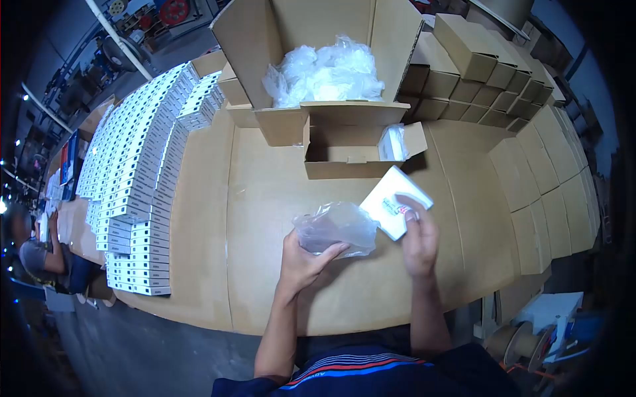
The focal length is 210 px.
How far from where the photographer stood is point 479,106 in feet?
1.431

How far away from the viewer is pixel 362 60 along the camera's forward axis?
0.488 meters

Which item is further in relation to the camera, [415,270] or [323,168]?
[323,168]

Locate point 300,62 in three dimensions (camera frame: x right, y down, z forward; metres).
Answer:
(-0.032, -0.359, 0.450)

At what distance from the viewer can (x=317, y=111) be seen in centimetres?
37.4

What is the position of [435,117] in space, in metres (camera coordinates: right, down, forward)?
(0.385, -0.258, 0.521)

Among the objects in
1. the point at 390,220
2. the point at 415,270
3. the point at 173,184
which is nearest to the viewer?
the point at 415,270

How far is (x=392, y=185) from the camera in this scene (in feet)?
0.964

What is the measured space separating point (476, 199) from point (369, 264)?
1.159ft

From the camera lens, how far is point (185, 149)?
0.569 metres

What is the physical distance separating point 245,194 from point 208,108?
328mm

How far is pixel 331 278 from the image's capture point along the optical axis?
0.423 metres

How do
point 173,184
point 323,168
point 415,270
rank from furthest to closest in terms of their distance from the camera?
point 173,184, point 323,168, point 415,270

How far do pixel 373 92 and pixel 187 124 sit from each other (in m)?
0.577

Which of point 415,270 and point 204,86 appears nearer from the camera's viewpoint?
point 415,270

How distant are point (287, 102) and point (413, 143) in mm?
301

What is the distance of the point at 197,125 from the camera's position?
0.567 metres

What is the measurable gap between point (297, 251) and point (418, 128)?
35.4 cm

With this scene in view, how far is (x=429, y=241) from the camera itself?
0.262 metres

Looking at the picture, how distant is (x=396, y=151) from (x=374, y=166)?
0.064 meters

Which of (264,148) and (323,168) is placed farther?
(264,148)

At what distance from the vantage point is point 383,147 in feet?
1.512

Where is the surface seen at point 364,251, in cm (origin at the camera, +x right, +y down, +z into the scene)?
(8.5, 8.6, 32.0)
